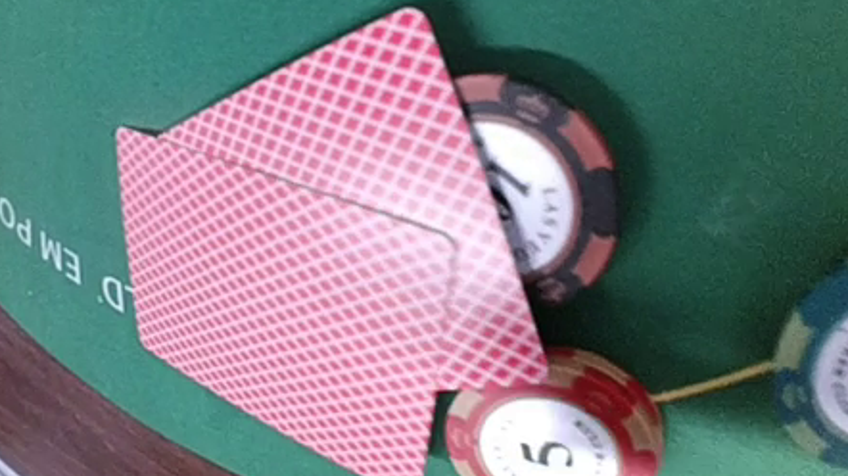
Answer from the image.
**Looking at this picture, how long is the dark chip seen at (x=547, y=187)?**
32 mm

